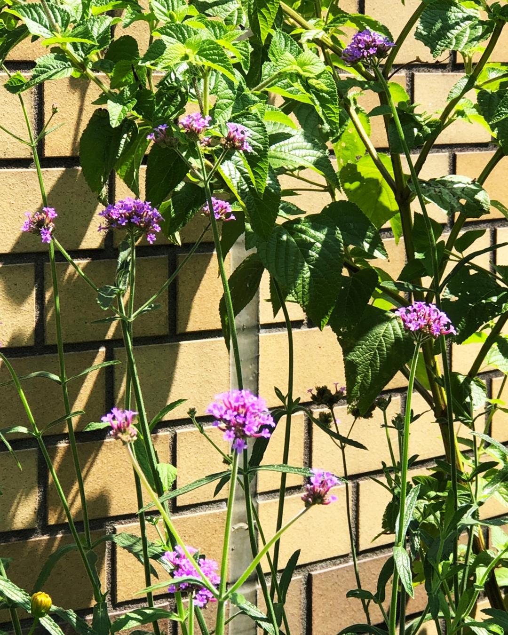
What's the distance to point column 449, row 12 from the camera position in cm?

97.4 cm.

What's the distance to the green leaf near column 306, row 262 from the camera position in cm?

91.5 cm.

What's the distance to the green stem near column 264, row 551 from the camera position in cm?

73.4 cm.

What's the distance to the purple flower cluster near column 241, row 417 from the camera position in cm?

72.9 cm.

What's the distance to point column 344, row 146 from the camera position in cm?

113.2 cm.

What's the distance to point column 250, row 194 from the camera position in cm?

86.8 cm.

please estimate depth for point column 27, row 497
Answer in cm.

113.7 cm.

